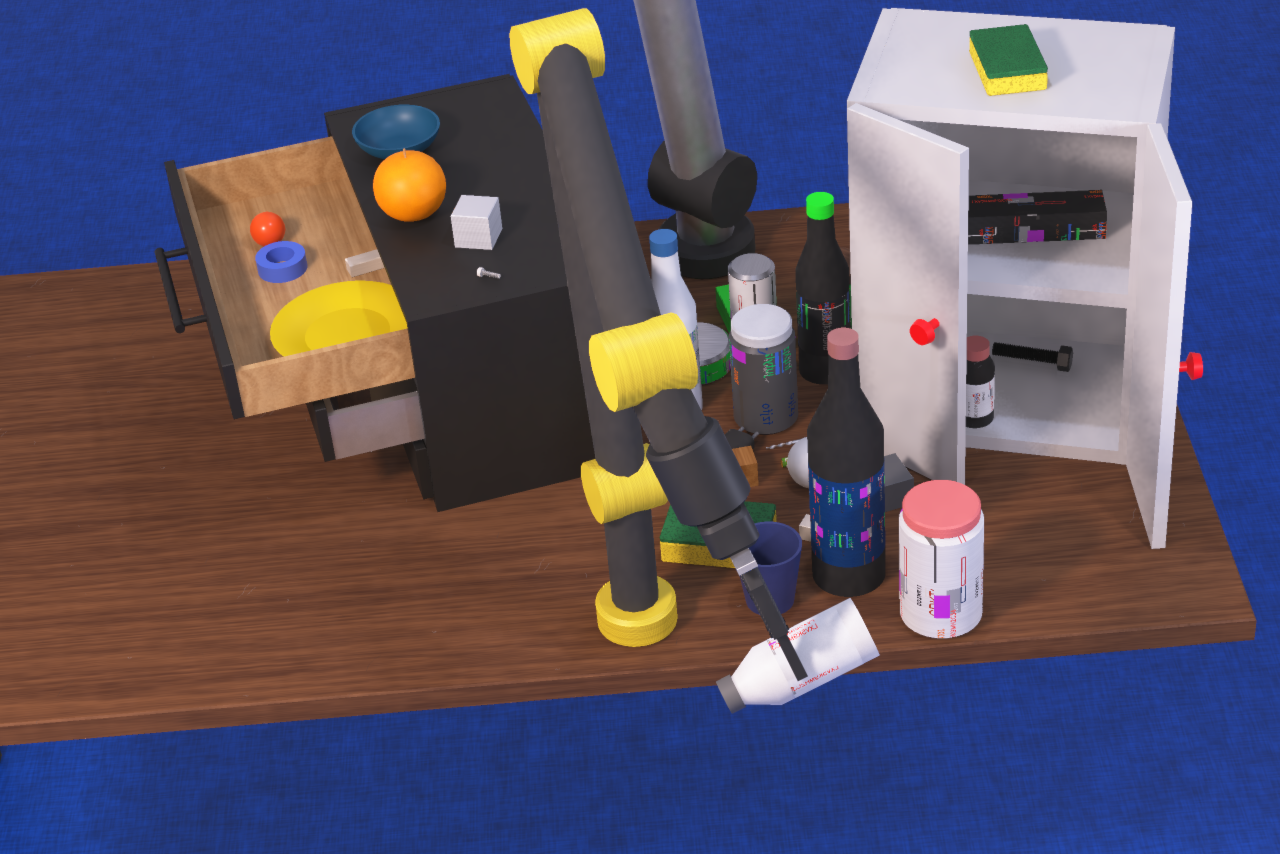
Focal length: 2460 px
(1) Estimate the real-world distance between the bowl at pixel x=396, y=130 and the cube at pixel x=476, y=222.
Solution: approximately 0.27 m
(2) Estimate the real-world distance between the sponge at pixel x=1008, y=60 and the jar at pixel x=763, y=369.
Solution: approximately 0.44 m
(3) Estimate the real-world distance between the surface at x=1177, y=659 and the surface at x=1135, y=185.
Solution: approximately 1.40 m
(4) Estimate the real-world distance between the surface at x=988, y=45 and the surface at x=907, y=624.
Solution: approximately 0.59 m
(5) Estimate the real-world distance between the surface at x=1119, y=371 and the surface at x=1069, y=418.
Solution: approximately 0.10 m
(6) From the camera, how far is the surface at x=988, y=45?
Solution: approximately 2.48 m
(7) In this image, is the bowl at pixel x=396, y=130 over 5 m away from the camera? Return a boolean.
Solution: false
